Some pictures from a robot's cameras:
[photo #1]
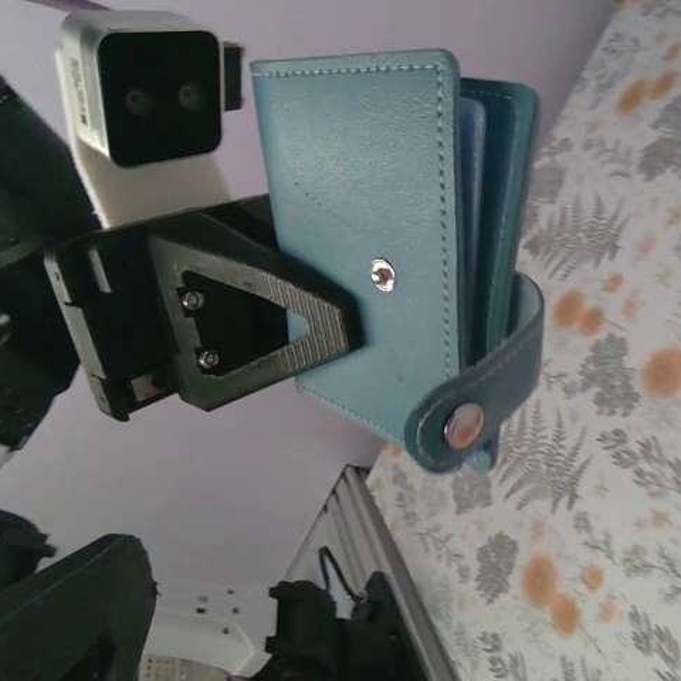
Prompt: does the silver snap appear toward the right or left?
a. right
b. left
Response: a

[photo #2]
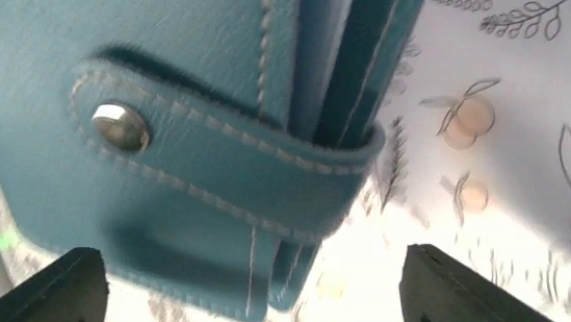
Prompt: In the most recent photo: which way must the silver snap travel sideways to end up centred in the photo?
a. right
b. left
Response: a

